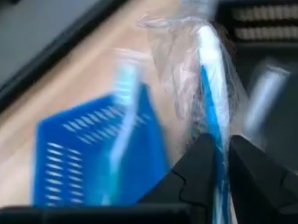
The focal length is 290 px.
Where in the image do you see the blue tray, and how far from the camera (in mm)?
(90, 151), 316 mm

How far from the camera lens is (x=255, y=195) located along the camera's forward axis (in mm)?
67

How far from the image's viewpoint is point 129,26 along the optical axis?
37.8cm

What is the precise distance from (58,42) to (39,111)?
0.300 ft

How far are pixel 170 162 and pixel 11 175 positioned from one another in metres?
0.189

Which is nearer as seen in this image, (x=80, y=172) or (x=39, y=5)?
(x=80, y=172)

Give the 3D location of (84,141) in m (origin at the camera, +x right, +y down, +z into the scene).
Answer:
(-0.064, 0.030, 0.313)

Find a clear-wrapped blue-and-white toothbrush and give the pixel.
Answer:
(209, 78)

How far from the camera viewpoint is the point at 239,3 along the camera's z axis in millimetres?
255

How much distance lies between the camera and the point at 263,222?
6.3 centimetres

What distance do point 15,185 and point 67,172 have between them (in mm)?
87

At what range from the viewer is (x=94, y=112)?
0.923 ft

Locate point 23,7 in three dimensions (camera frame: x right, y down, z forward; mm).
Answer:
(-859, -722, 2130)

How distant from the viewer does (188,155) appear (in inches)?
3.42

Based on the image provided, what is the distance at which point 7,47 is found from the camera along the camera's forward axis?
1.986 meters

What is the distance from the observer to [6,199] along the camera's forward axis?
34.0 cm

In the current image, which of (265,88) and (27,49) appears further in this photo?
(27,49)

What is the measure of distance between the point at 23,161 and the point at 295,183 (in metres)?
0.340

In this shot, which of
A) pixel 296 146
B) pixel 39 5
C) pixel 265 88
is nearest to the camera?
pixel 296 146
